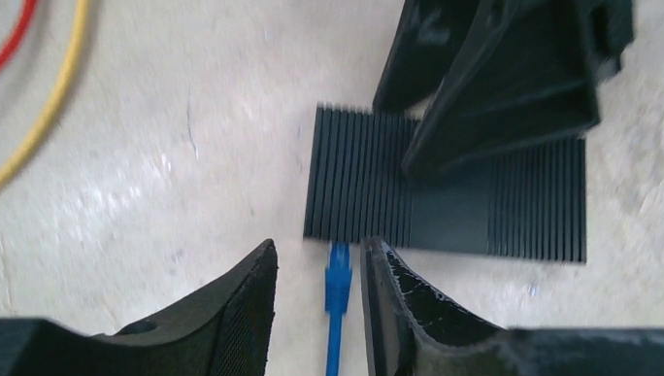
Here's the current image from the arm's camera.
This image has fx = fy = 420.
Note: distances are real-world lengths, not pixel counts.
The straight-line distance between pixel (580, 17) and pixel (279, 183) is 15.3cm.
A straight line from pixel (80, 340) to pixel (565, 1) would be 15.1cm long.
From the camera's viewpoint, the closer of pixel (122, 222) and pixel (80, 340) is pixel (80, 340).
